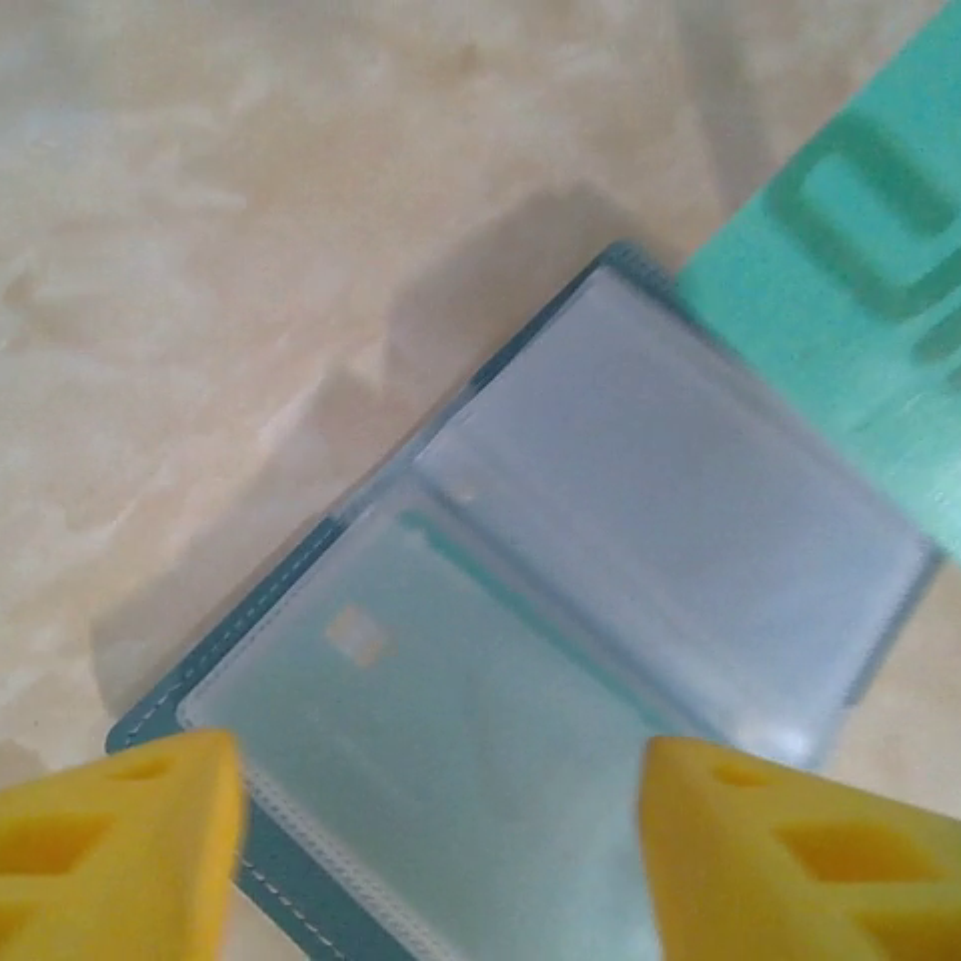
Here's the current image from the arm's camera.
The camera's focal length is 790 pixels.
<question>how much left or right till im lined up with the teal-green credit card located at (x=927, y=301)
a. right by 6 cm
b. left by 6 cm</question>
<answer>a.</answer>
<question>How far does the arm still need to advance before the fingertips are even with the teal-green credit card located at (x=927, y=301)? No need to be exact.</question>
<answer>2 cm</answer>
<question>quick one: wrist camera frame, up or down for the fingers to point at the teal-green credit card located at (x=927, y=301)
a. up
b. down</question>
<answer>a.</answer>
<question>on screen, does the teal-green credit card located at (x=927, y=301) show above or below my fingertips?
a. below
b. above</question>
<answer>b.</answer>
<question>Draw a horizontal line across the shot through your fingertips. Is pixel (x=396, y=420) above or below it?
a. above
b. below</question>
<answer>a.</answer>
